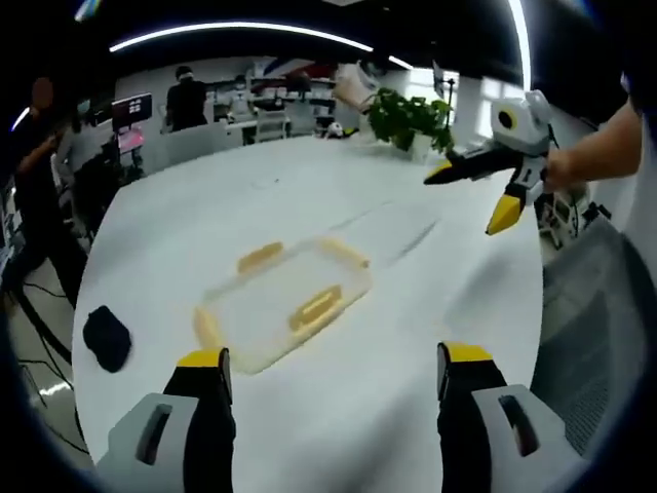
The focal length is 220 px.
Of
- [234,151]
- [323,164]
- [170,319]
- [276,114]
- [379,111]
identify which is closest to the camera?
[170,319]

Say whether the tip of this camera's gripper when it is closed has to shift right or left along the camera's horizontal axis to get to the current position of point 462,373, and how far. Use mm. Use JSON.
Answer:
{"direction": "right", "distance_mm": 57}

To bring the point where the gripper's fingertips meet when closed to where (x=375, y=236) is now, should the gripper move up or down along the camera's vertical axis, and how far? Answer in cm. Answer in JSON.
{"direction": "up", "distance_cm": 6.7}

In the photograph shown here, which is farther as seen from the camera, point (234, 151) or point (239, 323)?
point (234, 151)

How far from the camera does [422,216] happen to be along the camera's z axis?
15.33 inches

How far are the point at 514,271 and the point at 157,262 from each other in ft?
1.852

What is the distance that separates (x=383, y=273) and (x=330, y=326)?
0.099m

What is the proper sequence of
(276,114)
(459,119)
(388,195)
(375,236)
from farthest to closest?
1. (459,119)
2. (276,114)
3. (388,195)
4. (375,236)

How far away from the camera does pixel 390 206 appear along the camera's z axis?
411 mm

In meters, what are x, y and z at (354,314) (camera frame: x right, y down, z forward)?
(0.021, 0.067, 0.211)

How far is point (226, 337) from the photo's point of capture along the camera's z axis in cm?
17.7

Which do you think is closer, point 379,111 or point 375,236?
point 375,236

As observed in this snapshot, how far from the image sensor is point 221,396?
6.0cm

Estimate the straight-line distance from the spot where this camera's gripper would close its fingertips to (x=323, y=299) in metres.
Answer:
0.060

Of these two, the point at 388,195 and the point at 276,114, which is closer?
the point at 388,195

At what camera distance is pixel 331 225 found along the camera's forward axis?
1.123 ft

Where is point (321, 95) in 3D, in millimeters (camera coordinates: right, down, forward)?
(-284, -3582, 4213)

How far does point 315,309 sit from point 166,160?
1009 mm

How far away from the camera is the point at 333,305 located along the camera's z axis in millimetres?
197

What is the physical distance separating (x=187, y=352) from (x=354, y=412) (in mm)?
160

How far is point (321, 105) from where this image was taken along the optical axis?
4351mm

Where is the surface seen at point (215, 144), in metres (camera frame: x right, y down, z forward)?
(-0.571, -0.496, 0.850)

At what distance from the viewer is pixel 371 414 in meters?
0.130

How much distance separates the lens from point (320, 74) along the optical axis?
13.159ft

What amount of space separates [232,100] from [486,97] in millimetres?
5468

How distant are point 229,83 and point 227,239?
15.402 feet

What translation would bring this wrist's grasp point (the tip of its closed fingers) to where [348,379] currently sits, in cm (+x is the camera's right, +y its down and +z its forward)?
(1.5, 5.8, 3.1)
